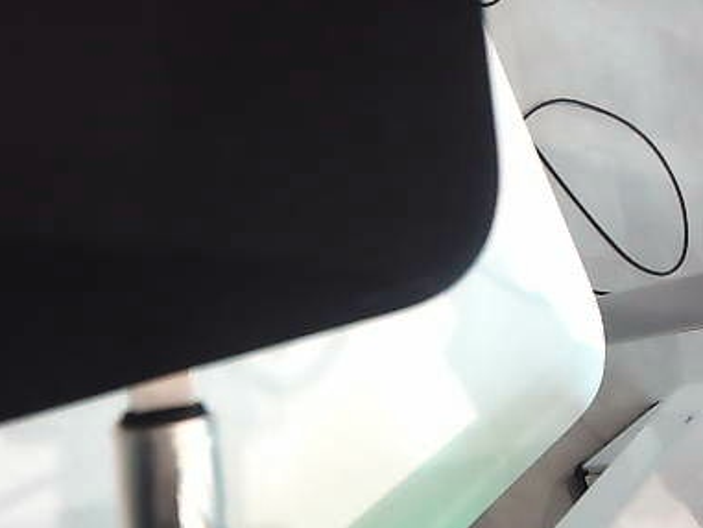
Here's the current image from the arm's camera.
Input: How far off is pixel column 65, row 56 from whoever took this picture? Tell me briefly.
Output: Looks like 63 mm.
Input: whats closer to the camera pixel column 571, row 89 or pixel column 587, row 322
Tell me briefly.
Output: Going with pixel column 587, row 322.
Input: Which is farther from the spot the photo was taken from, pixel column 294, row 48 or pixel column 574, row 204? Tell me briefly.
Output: That would be pixel column 574, row 204.
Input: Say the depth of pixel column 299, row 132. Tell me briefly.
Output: Close to 74 mm.
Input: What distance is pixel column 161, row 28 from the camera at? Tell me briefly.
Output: It's 67 mm away.
